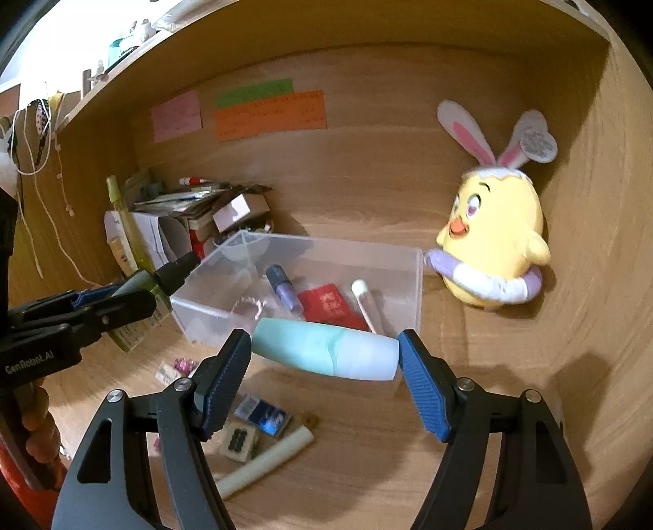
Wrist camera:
Q1. what's the real distance the white-tipped stick at (363, 301) to the teal tube at (326, 352)
A1. Close to 19.6 cm.

Q2. How far is the purple bottle at (283, 287) from where the picture was taken?
A2. Close to 32.2 cm.

Q3. Say whether the spot at (297, 239) sits closer to the lens than the blue packet at (265, 415) does. True or false?
A3. False

Q4. Give me the depth of the yellow chick plush at (494, 253).
A4. Depth: 22.0 cm.

Q5. How much distance separates the camera from the white-tipped stick at (363, 301)?
A5. Looks like 29.6 cm.

